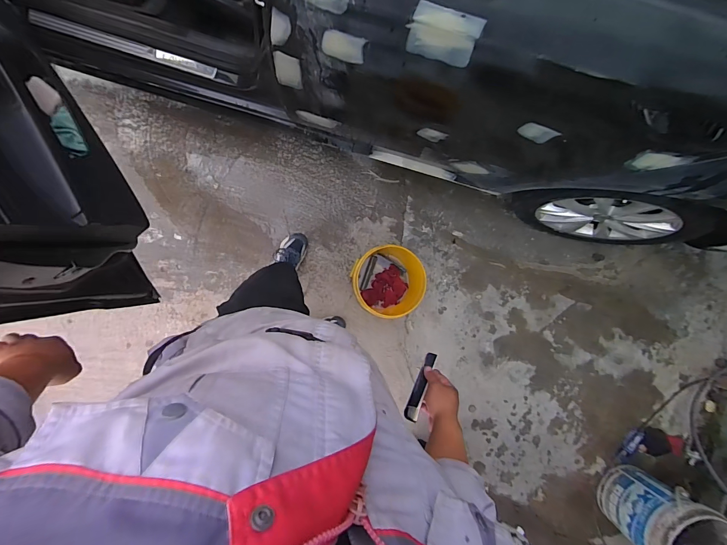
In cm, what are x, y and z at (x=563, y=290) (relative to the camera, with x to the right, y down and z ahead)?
(91.8, 8.4, 158.3)

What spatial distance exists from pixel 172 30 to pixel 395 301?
117.2 centimetres

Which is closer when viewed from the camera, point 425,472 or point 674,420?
point 425,472

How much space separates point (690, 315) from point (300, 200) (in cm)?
183.1

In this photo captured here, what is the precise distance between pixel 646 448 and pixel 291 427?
6.364 ft

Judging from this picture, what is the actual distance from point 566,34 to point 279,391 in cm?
69.2

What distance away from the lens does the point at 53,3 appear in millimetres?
1041

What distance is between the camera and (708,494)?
1.35 metres

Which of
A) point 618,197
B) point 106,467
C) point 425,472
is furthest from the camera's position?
point 618,197

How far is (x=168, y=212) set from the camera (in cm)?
140.6

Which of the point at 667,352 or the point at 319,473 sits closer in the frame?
the point at 319,473

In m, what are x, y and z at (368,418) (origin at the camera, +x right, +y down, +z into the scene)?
(0.005, 0.128, 0.302)

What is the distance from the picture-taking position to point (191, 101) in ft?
4.04

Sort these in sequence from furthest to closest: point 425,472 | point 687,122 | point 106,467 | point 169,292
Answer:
point 169,292, point 687,122, point 425,472, point 106,467

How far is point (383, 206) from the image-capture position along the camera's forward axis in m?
1.50

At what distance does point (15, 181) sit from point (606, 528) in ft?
7.99

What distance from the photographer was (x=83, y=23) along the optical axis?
1.10 metres

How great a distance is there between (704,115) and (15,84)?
52.95 inches

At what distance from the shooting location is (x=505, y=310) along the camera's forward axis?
152.5 centimetres

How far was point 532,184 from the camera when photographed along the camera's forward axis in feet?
3.37

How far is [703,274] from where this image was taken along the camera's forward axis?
1606 millimetres

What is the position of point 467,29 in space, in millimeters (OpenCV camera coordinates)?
(177, -413, 586)

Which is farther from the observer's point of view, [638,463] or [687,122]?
[638,463]
